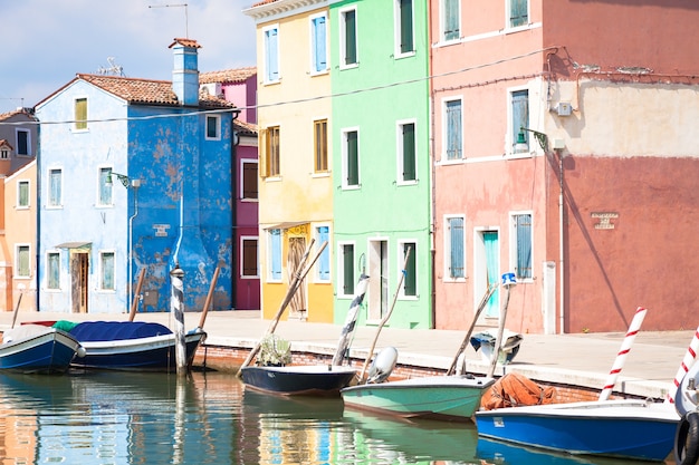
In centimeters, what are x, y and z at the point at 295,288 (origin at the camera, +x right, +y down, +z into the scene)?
(-106, 109, 2838)

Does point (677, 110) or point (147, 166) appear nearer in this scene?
point (677, 110)

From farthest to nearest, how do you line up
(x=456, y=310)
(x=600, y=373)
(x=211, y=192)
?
(x=211, y=192)
(x=456, y=310)
(x=600, y=373)

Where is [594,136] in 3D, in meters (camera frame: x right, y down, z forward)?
(5.15, -2.02, 30.52)

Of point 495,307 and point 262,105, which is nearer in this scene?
point 495,307

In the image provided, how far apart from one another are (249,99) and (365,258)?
17.9 metres

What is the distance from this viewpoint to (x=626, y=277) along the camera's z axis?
30469 millimetres

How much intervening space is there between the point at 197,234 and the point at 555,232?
59.4 ft

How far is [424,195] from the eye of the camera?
33.3m

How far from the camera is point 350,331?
2531 centimetres

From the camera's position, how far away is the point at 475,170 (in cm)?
3192

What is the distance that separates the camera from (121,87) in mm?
45188

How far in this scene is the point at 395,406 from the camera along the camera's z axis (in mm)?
21656

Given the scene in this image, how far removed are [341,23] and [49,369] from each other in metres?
11.4

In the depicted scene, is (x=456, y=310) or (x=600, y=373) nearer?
(x=600, y=373)

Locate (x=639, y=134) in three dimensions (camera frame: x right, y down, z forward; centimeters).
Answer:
(618, -210, 3095)

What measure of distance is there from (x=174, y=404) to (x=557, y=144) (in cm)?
1015

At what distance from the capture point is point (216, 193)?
152 feet

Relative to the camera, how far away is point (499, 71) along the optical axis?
3112 centimetres

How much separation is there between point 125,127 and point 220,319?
8.30m

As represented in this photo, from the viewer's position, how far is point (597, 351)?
82.9 feet

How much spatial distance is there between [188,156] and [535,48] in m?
17.9

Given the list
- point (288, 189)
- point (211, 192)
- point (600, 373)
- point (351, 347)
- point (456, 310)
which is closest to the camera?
point (600, 373)
